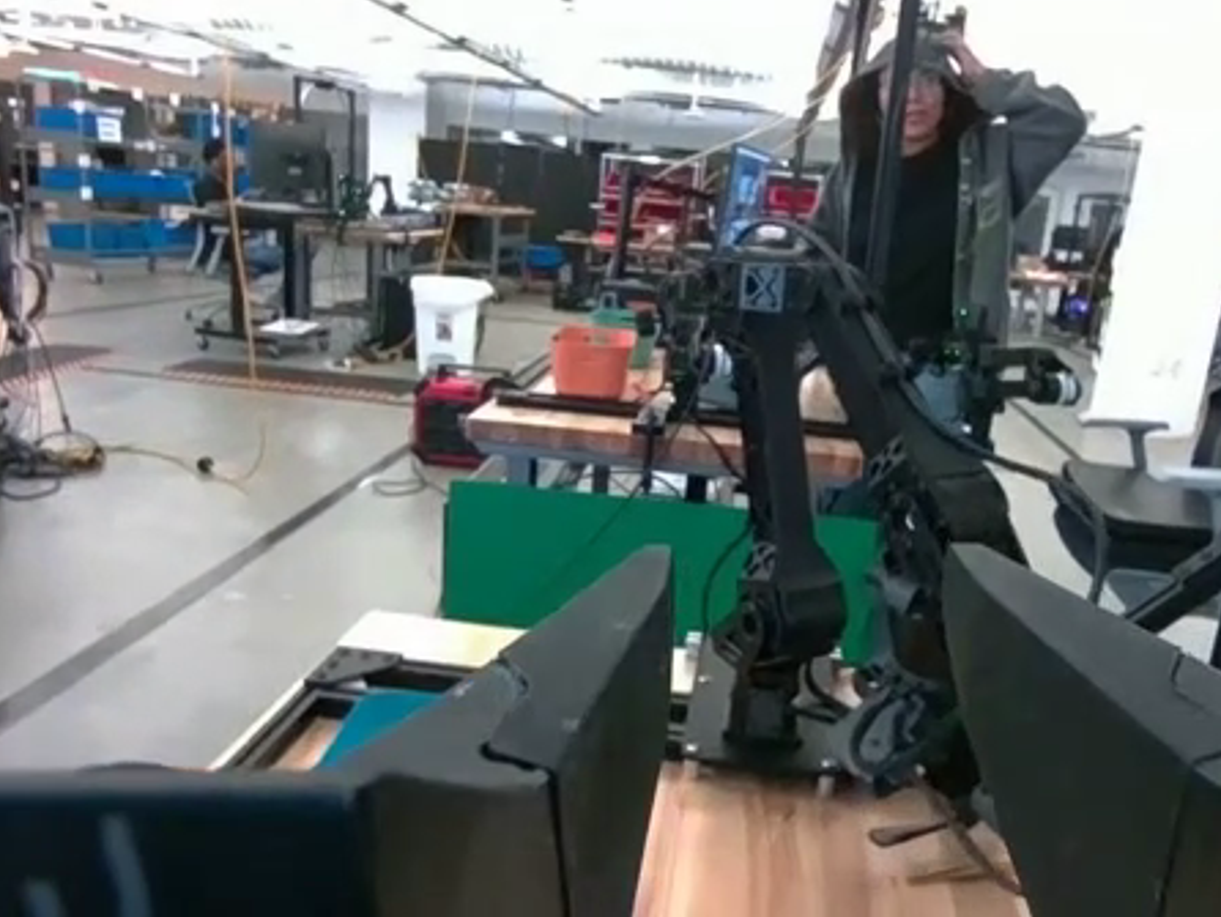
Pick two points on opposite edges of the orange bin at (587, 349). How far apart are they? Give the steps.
Actual span: about 17.3 cm
Edge pixels: (552, 359), (629, 365)
Apparent span = sqrt((629 - 552)^2 + (365 - 359)^2) = 77 px
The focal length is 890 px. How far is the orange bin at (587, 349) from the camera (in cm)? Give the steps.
Distance from the camera = focal length * actual span / apparent span = 890 * 17.3 / 77 = 200.0 cm
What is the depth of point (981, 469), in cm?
58.8
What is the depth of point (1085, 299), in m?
4.971
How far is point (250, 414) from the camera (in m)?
4.649
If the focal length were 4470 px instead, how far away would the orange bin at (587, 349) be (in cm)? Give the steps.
Distance from the camera = focal length * actual span / apparent span = 4470 * 17.3 / 77 = 1004.3 cm
